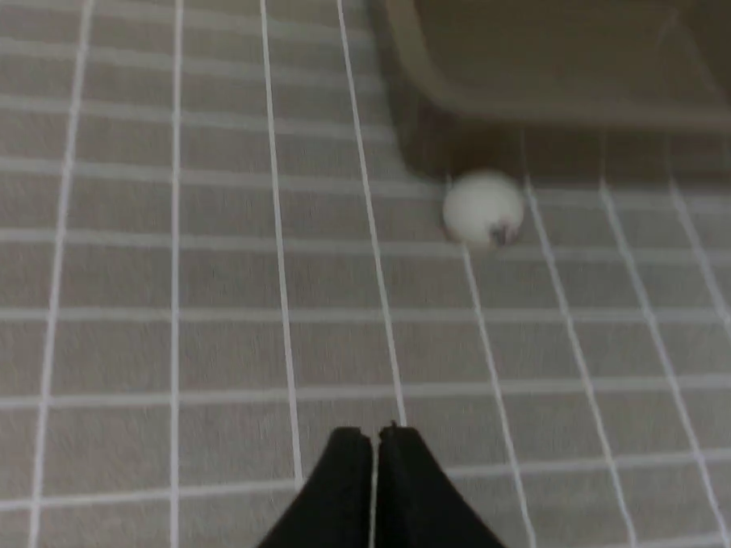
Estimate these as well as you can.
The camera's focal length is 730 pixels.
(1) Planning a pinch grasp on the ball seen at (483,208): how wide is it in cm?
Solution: 4.1 cm
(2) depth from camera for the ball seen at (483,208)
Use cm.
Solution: 36.2 cm
